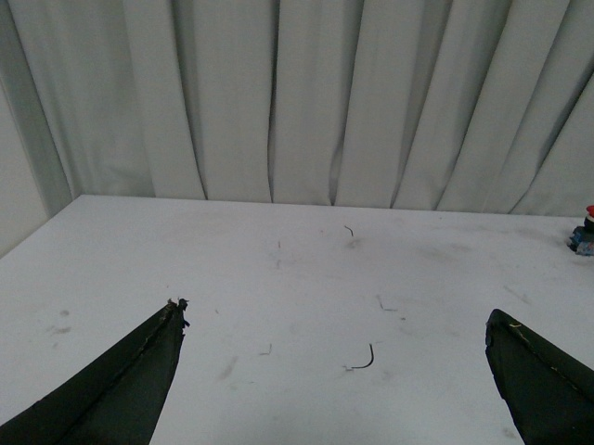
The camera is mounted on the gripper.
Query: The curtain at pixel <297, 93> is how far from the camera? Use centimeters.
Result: I'd estimate 57.6 centimeters.
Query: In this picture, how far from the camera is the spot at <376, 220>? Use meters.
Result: Roughly 0.667 meters from the viewpoint.
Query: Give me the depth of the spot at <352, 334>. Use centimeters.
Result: It's 43.6 centimeters away.
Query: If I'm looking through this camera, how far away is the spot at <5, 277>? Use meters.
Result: Its depth is about 0.501 meters.
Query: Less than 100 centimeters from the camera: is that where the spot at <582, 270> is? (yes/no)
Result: Yes.
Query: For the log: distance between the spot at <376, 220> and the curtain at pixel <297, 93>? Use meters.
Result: Looks like 0.259 meters.
